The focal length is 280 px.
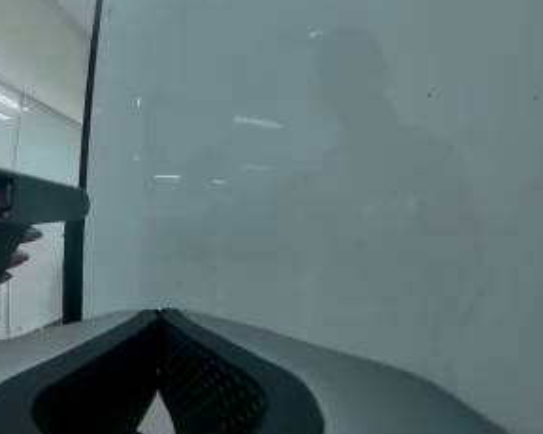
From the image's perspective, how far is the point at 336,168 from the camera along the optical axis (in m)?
0.23

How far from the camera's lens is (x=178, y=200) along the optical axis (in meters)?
0.29

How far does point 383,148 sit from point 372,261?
0.270 feet

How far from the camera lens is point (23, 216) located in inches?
5.04

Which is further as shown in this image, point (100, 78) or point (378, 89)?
point (100, 78)

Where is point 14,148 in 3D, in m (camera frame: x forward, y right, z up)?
(1.749, -2.209, 0.559)

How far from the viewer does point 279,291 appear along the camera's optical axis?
0.814 feet

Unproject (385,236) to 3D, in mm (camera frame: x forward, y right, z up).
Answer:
(219, 83, -15)

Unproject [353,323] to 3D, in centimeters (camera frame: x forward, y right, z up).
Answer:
(22.6, 6.4, -8.0)

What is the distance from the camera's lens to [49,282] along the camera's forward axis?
230.8cm

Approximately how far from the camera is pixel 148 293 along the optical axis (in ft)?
0.99

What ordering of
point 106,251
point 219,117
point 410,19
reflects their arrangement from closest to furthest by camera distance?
point 410,19 < point 219,117 < point 106,251

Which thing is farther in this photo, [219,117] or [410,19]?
[219,117]

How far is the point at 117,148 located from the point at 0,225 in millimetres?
233

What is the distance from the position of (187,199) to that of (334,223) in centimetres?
14.5

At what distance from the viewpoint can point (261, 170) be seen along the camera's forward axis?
256 mm

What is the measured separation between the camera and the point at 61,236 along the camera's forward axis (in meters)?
2.46

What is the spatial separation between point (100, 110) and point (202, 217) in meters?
0.25

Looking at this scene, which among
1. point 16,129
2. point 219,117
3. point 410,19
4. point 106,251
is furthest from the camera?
point 16,129

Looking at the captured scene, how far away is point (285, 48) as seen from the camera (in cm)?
24.5

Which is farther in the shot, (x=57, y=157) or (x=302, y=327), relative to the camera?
(x=57, y=157)

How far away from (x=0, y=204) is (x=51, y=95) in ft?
10.10

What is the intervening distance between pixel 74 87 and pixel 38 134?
31.26 inches
